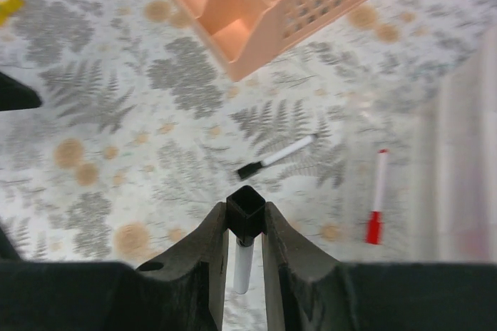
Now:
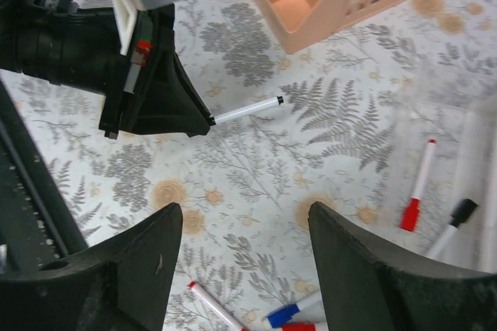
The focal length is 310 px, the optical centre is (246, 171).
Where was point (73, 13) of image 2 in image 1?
moved
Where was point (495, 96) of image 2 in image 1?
[437, 98]
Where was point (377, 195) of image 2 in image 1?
[338, 211]
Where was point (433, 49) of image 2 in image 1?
[374, 60]
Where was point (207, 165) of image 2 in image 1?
[166, 203]
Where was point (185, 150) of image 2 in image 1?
[143, 191]
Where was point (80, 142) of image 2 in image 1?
[37, 196]
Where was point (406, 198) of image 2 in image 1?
[367, 211]
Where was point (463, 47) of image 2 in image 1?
[401, 54]
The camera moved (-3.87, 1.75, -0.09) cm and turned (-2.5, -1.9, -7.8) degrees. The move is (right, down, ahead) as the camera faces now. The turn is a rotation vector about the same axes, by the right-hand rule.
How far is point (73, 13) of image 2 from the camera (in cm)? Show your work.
Same point in image 1: it moved, so can't triangulate
Estimated depth ≈ 20.9 cm
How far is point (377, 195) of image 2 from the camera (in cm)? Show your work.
Same point in image 1: (338, 211)
Lens distortion: small
Without the rotation = (338, 211) rotated by (2.5, 1.9, 7.8) degrees = (343, 211)
Parallax in x = 343 - 377 = -34 px
Pixels from centre = 343 - 246 = 97 px
Depth = (focal length · move right - pixels from centre · move ahead) / parallax = (310 · (-3.87) - 97 · (-0.09)) / (-34) = (-1199.7 - (-8.73)) / (-34) = -1190.97 / (-34) = 35.0 cm
